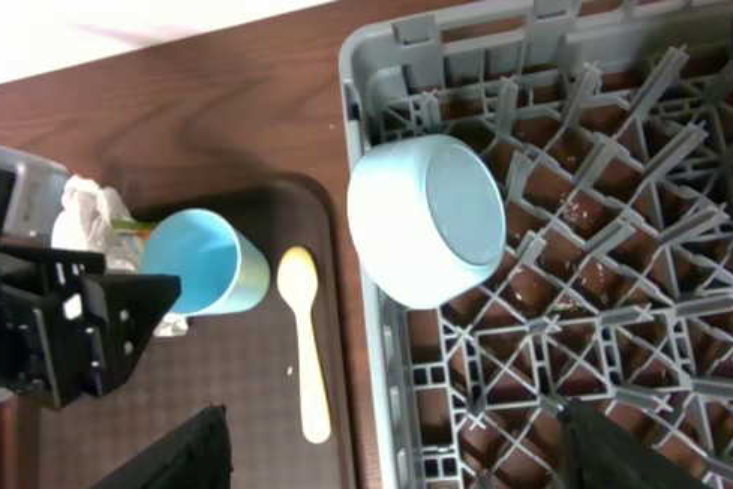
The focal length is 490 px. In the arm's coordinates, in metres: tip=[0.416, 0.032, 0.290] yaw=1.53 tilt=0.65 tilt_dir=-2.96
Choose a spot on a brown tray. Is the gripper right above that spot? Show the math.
Brown tray: pixel (228, 365)
Spot straight below the gripper: (448, 389)
Offset right in the picture ≈ -0.185 m
Offset up in the picture ≈ 0.017 m
Picture right, in the arm's axes = (cos(yaw), sin(yaw)) = (cos(1.53), sin(1.53)) = (0.041, 0.999)
Picture up, in the arm's axes = (-sin(yaw), cos(yaw)) = (-0.999, 0.041)
Move = offset right * picture right + offset up * picture up = -0.185 * (0.041, 0.999) + 0.017 * (-0.999, 0.041) = (-0.025, -0.184) m
New position = tip + move = (0.416, 0.032) + (-0.025, -0.184) = (0.391, -0.152) m
Distance to move = sqrt((-0.025)^2 + (-0.184)^2) = 0.186 m
Lined up (within 0.02 m)? 0.186 >= 0.02, so no
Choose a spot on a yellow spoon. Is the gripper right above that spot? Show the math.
Yellow spoon: pixel (297, 282)
Spot straight below the gripper: (448, 389)
Offset right in the picture ≈ -0.123 m
Offset up in the picture ≈ 0.086 m
Picture right, in the arm's axes = (cos(yaw), sin(yaw)) = (cos(1.53), sin(1.53)) = (0.041, 0.999)
Picture up, in the arm's axes = (-sin(yaw), cos(yaw)) = (-0.999, 0.041)
Move = offset right * picture right + offset up * picture up = -0.123 * (0.041, 0.999) + 0.086 * (-0.999, 0.041) = (-0.091, -0.119) m
New position = tip + move = (0.416, 0.032) + (-0.091, -0.119) = (0.325, -0.087) m
Distance to move = sqrt((-0.091)^2 + (-0.119)^2) = 0.150 m
Lined up (within 0.02 m)? 0.150 >= 0.02, so no
